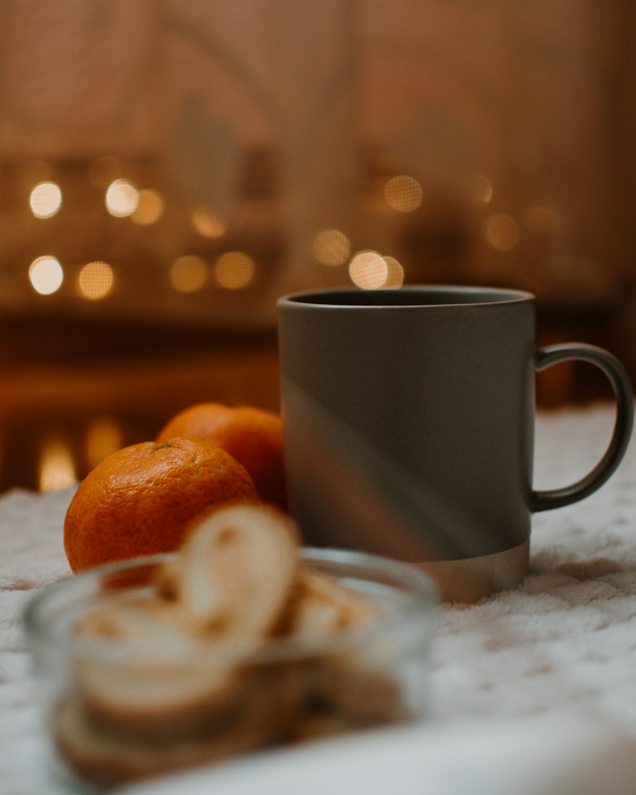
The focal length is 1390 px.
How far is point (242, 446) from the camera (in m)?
0.527
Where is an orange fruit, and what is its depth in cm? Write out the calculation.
Location: (149, 499)
Opposite edges: (63, 537), (235, 460)
Apparent span = sqrt((235 - 63)^2 + (537 - 460)^2) = 188 px
Actual span: about 6.2 cm
Depth = focal length * actual span / apparent span = 1390 * 6.2 / 188 = 45.8 cm
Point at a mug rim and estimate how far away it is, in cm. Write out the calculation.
Location: (387, 303)
Opposite edges: (279, 298), (534, 296)
Apparent span = sqrt((534 - 279)^2 + (298 - 296)^2) = 255 px
Actual span: about 9.4 cm
Depth = focal length * actual span / apparent span = 1390 * 9.4 / 255 = 51.2 cm
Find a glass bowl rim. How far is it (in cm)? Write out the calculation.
Location: (245, 649)
Opposite edges: (25, 629), (435, 601)
Apparent span = sqrt((435 - 25)^2 + (629 - 601)^2) = 411 px
Actual span: about 10.0 cm
Depth = focal length * actual span / apparent span = 1390 * 10.0 / 411 = 33.8 cm
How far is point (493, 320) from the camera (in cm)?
46.0
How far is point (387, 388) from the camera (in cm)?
45.5
